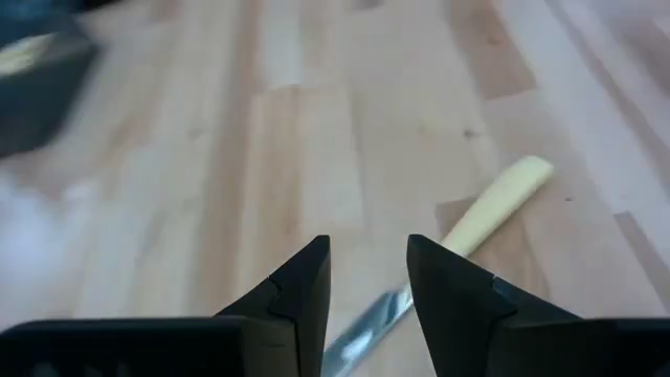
**Question:** Please compare the surface at <109, 155> and the knife seen at <461, 243> and say which is nearer to the camera. It may not be in the frame, in which case answer None.
**Answer:** The knife seen at <461, 243>.

**Question:** If I'm looking through this camera, how far away is the surface at <337, 105>? Roughly is fine.
**Answer:** Around 28 cm.

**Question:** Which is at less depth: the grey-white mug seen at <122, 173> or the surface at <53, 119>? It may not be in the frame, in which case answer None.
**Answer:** None

**Question:** At what distance from the camera does the surface at <223, 74> appear? Roughly is fine.
**Answer:** Around 35 cm.

